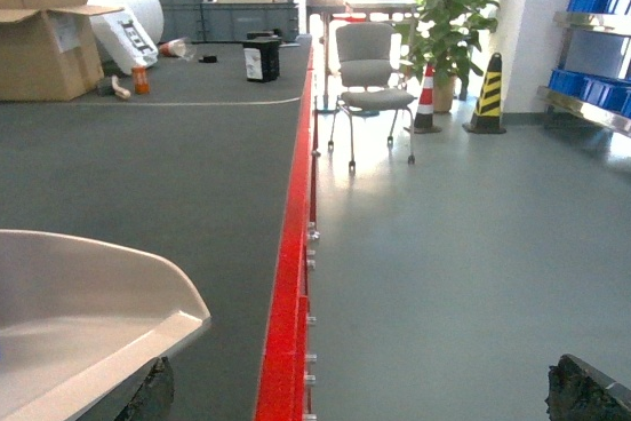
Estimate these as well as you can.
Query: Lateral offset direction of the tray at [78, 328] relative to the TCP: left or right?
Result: That's left.
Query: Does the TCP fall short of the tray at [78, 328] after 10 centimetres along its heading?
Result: Yes
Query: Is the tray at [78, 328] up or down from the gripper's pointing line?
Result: It's down in the gripper's frame.
